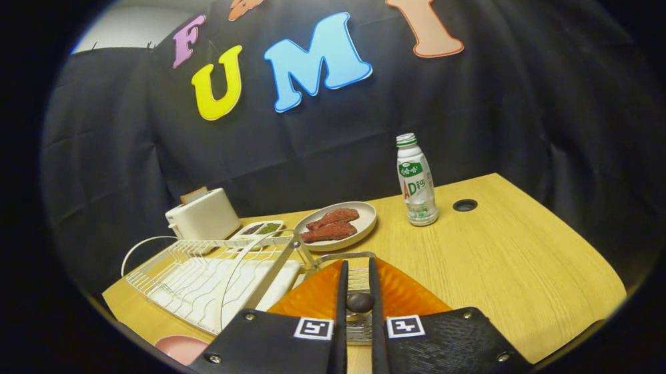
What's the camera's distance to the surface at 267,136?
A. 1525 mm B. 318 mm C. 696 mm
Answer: C
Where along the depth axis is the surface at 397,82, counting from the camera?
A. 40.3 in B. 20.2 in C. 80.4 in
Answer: B
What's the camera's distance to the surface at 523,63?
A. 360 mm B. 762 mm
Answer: A
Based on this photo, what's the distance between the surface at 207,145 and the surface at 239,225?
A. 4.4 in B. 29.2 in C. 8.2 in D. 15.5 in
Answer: D
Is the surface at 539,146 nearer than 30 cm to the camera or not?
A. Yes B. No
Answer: B
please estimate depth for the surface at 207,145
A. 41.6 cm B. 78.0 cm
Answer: B
